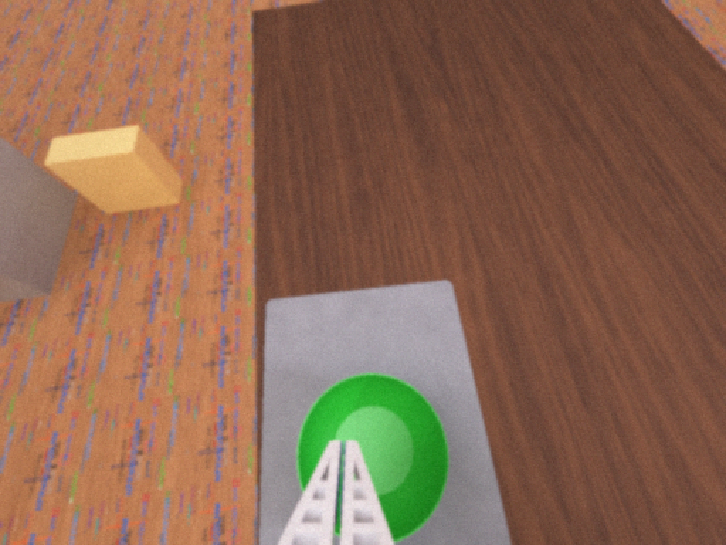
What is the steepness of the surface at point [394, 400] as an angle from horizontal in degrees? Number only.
49
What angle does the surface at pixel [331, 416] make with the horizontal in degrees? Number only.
51
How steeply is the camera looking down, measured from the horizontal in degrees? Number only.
65
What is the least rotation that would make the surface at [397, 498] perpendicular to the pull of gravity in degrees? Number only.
45
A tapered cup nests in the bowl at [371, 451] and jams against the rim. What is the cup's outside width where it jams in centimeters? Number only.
16.4
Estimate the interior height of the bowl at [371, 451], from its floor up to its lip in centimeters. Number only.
6.0
